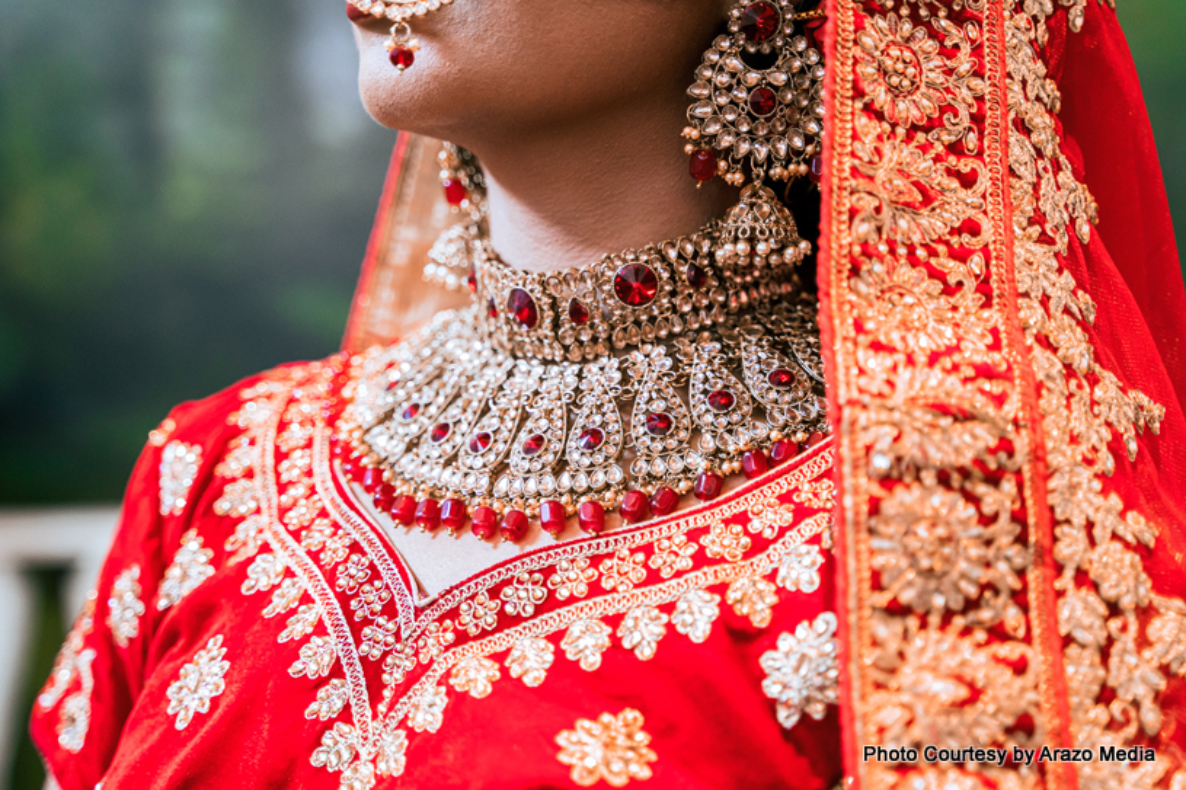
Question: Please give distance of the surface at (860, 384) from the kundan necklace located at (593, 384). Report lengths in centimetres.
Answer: Around 12.5 centimeters.

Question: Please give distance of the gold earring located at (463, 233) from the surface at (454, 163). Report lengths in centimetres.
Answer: Around 2.8 centimeters.

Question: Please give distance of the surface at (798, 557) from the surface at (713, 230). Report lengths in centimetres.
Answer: Around 12.7 centimeters.

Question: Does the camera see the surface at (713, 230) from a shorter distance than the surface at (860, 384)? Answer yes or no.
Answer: No.

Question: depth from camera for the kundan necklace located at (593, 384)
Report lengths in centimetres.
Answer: Around 45.5 centimeters.

